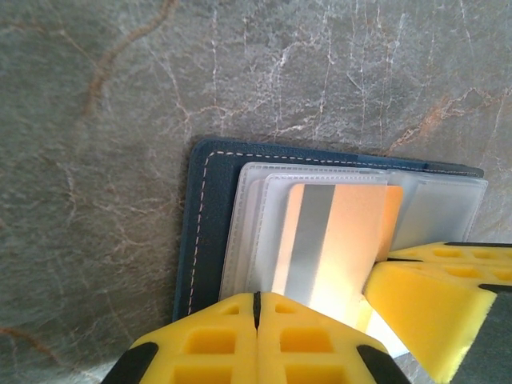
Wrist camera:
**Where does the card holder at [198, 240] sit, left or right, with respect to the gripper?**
Left.

